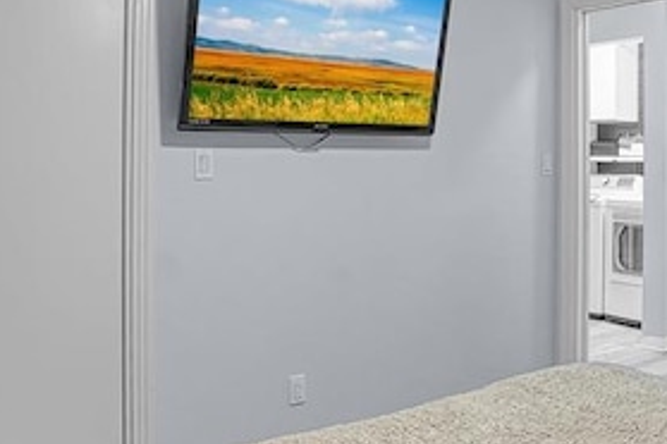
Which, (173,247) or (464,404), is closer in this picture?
(464,404)

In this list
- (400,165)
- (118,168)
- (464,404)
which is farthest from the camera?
(400,165)

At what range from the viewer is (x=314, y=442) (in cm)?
158

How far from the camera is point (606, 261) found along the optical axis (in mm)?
6080

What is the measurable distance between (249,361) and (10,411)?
2.86ft

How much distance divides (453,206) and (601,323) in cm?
275

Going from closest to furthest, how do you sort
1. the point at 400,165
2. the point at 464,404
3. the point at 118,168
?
the point at 464,404, the point at 118,168, the point at 400,165

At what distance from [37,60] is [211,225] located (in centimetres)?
85

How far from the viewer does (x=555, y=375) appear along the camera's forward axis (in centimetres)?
200

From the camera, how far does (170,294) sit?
10.5 ft

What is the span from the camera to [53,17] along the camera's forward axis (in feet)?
9.62

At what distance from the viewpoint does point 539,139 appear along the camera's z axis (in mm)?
4205

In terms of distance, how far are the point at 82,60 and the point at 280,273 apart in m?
1.11

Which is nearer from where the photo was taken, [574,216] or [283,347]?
[283,347]

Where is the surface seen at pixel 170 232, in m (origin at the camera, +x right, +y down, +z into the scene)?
(-0.60, 0.04, 3.19)

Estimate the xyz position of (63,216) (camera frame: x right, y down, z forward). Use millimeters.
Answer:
(-918, -24, 2984)

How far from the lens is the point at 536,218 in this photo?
4205mm

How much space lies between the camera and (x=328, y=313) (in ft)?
11.7

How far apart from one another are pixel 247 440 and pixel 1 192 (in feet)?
4.33

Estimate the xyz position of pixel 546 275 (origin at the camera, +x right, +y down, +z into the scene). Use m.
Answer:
(1.12, 0.28, 4.25)

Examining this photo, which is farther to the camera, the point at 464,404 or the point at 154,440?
the point at 154,440

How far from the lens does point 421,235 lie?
12.5ft

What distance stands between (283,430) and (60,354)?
966 mm
